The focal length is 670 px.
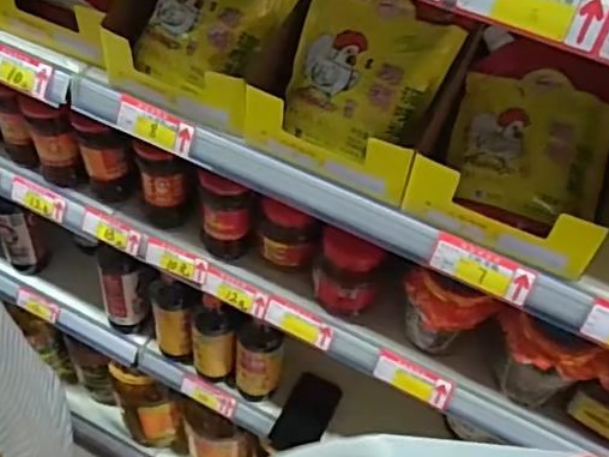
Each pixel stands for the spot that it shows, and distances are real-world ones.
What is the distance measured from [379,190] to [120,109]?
0.281 meters

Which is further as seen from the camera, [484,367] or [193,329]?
[193,329]

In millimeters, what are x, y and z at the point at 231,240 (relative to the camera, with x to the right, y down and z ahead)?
(-90, 15, 822)

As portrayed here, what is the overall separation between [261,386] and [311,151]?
56.4cm

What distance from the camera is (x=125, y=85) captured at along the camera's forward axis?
2.268 ft

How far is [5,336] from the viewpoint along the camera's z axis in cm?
102.6

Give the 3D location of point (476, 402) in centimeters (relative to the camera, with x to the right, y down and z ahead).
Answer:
(19.6, 19.8, 75.9)

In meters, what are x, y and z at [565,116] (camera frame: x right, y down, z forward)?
(0.229, -0.098, 0.582)

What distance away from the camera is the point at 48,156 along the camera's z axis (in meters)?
0.867

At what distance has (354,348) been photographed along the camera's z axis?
0.789 meters

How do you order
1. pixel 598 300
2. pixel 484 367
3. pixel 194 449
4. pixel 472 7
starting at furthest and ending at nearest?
1. pixel 194 449
2. pixel 484 367
3. pixel 598 300
4. pixel 472 7

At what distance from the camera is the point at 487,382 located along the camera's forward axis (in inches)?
29.69

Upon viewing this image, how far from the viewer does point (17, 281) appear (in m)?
1.235

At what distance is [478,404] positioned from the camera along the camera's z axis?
75.9cm

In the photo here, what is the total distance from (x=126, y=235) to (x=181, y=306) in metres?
0.190

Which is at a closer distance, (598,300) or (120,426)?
(598,300)

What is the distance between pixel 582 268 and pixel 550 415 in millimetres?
260

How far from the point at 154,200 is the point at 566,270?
0.500 m

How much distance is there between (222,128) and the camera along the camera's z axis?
0.649 meters

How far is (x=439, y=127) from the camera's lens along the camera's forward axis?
0.609 m

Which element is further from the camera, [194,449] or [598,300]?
[194,449]

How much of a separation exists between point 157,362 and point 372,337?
1.686 feet

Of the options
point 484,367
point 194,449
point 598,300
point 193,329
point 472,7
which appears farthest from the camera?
point 194,449
